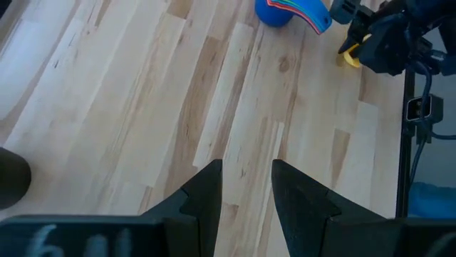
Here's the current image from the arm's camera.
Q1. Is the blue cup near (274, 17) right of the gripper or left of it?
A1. right

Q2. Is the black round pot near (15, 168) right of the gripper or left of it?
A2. left

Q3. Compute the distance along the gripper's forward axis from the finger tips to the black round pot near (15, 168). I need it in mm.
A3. 162 mm

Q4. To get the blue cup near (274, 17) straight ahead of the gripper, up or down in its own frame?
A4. up

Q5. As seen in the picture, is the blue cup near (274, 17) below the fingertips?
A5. no

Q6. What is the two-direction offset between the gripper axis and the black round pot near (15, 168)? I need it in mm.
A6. left 286 mm and down 90 mm

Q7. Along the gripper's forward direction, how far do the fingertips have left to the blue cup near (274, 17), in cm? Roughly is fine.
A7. 37 cm

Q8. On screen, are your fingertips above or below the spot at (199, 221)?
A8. above

